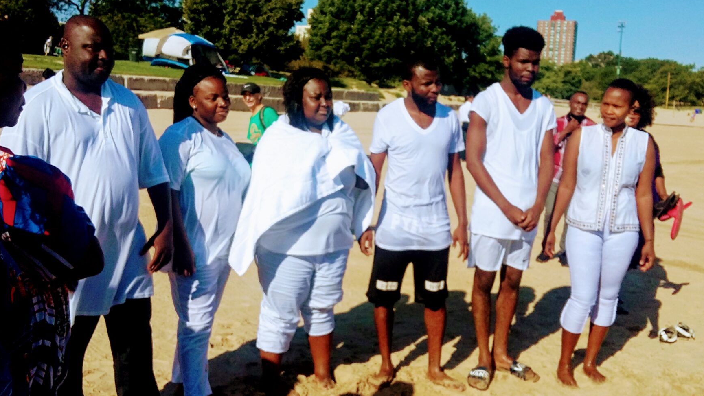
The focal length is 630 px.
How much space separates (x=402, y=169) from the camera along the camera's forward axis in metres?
3.99

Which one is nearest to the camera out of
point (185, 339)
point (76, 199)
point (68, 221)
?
point (68, 221)

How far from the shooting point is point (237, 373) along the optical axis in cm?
427

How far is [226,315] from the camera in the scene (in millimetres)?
5293

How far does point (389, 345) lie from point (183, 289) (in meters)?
1.47

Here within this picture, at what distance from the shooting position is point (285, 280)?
375cm

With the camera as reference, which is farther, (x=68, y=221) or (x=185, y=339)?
(x=185, y=339)

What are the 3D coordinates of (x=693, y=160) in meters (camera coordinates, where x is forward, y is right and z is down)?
(18.19, 9.85, -1.09)

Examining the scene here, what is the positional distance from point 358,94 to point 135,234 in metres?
25.9

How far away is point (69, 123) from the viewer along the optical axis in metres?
2.81

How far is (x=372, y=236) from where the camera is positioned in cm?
401

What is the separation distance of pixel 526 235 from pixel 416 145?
96 cm

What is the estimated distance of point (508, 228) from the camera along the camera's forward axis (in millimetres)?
4080

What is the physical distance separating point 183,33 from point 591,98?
54.1m

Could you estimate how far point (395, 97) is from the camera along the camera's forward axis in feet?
105

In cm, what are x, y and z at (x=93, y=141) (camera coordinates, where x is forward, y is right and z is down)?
(288, -117, -26)

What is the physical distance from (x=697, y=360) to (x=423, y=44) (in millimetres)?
44353

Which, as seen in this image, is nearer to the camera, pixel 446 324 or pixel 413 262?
pixel 413 262

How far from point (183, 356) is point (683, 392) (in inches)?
130

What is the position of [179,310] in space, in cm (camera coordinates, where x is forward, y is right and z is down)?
(358, -97, 63)

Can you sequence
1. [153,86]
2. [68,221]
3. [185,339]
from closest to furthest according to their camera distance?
[68,221]
[185,339]
[153,86]

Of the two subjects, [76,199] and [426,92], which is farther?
[426,92]

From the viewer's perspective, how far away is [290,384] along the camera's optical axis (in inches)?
163
